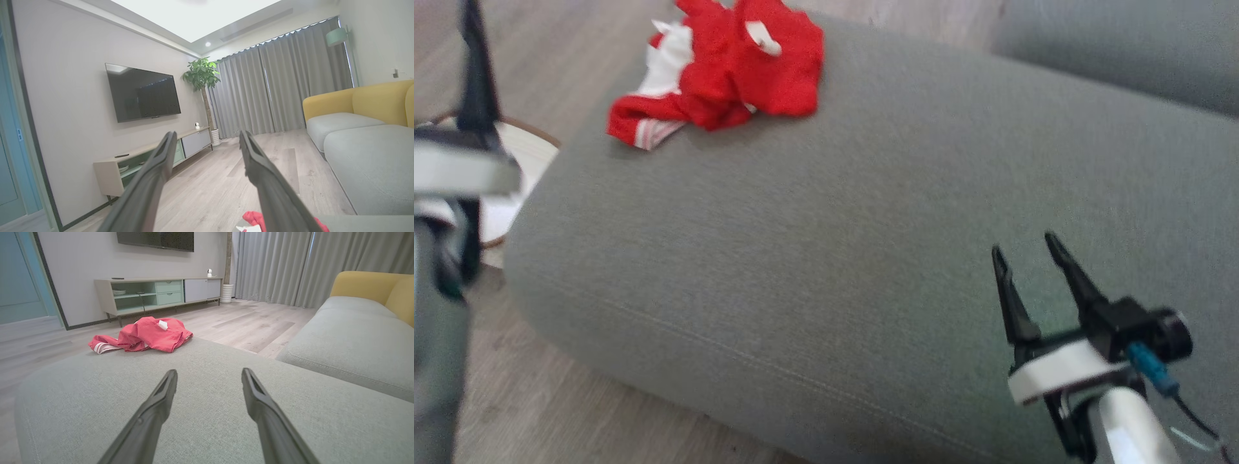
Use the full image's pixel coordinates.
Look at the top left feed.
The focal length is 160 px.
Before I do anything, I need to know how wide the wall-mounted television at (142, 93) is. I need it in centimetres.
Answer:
about 71.1 cm
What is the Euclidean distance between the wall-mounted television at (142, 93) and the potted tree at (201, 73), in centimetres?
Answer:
about 143.0 cm
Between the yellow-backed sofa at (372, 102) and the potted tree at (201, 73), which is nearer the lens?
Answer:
the yellow-backed sofa
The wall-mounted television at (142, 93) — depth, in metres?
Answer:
about 2.224 m
